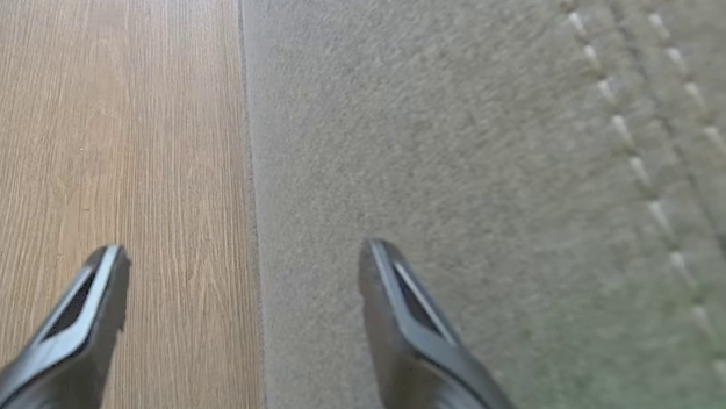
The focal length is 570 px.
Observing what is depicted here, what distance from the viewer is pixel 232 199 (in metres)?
0.436

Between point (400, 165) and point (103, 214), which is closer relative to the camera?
point (400, 165)

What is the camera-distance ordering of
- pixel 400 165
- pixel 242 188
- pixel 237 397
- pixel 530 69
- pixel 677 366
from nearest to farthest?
1. pixel 677 366
2. pixel 530 69
3. pixel 400 165
4. pixel 237 397
5. pixel 242 188

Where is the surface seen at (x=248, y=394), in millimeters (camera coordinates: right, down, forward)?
(-74, 123, 374)

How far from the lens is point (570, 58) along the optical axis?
0.315 feet

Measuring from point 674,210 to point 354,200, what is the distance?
0.248ft

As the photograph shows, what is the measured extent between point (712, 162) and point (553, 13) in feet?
0.111

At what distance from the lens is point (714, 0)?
8.9 centimetres

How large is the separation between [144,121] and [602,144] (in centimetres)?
42.0

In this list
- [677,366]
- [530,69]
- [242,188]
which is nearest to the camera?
[677,366]

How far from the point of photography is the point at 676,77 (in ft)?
0.285

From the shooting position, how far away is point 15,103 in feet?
1.404

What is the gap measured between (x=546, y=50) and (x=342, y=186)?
67 mm

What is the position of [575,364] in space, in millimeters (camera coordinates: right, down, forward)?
(29, 22, 91)

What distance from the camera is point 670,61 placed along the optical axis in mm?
88

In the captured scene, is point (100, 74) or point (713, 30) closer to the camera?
point (713, 30)

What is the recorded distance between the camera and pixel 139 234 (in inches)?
15.87

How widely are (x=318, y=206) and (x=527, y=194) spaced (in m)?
0.079

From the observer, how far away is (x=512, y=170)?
10.2 cm

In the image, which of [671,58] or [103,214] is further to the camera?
[103,214]

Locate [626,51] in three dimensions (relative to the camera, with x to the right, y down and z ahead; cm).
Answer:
(3.7, -2.2, 9.1)

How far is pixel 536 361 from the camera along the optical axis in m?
0.097
